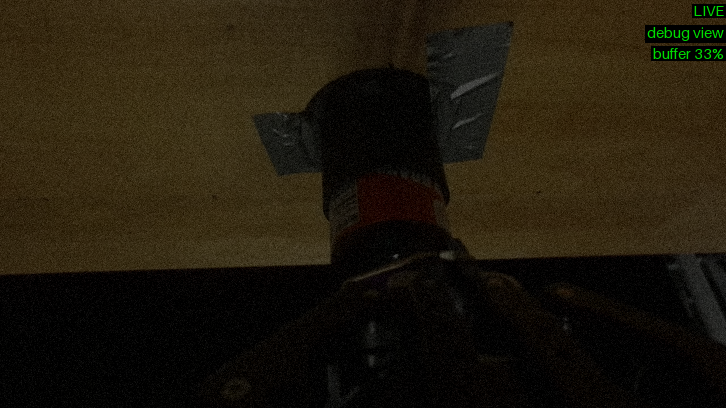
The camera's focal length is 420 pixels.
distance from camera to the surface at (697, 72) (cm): 27.4
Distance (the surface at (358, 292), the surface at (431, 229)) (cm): 10.5
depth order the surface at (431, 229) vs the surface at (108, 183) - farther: surface at (108, 183)
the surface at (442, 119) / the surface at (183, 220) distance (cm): 25.3
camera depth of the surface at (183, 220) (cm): 38.6
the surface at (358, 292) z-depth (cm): 12.1
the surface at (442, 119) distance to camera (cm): 28.9
